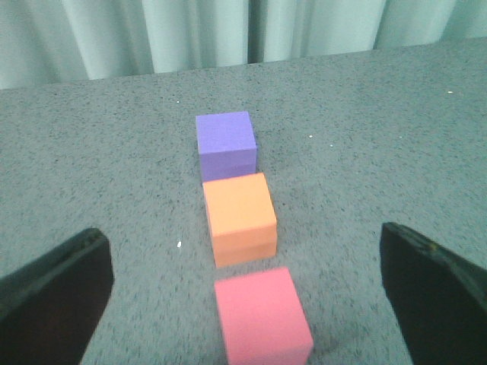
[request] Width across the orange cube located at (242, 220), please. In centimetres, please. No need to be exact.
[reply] 6 cm
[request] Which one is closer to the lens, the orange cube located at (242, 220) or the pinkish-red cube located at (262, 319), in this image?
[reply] The pinkish-red cube
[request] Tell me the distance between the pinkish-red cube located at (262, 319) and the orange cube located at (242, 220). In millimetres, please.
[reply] 84 mm
